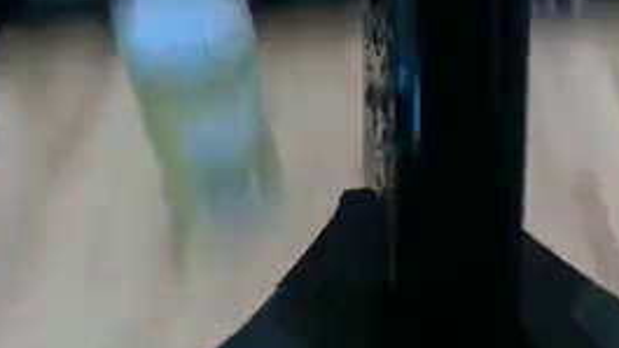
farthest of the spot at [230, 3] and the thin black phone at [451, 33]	the spot at [230, 3]
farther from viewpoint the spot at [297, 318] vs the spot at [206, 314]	the spot at [206, 314]
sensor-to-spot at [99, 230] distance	0.46m
